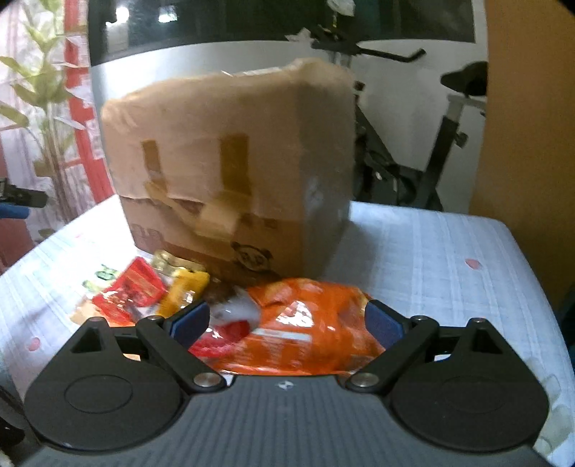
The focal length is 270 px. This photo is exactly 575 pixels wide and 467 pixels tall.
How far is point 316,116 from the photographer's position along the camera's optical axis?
0.645ft

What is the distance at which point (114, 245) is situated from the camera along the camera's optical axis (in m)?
0.399

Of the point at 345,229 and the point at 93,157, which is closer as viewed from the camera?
the point at 345,229

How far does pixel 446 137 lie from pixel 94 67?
1.479m

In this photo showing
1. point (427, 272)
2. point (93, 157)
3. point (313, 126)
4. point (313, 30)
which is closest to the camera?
point (313, 126)

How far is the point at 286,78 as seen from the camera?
0.163m

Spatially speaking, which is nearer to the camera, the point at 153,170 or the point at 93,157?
the point at 153,170

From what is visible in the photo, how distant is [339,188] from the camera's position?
1.014 feet

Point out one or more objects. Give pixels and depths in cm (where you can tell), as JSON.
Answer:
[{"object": "box", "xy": [237, 161], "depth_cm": 21.3}, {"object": "large orange bag", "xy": [309, 326]}, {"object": "tablecloth", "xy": [449, 258], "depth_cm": 32.1}, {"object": "yellow packet", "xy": [182, 291], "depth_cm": 27.9}, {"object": "orange-brown panel", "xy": [529, 126]}, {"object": "red packet", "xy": [132, 291], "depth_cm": 25.4}]

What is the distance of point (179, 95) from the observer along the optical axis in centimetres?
19.5

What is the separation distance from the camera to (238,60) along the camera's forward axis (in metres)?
1.150

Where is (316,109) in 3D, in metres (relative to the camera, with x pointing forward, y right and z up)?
(0.192, 0.023, 0.102)

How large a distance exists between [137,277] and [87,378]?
24.6cm

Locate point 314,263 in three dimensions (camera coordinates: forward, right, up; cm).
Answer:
(27.4, 2.9, -2.5)

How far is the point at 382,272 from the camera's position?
0.309 m

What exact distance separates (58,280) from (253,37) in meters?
1.503

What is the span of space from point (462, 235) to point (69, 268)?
2.155 ft

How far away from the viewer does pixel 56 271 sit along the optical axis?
338 millimetres
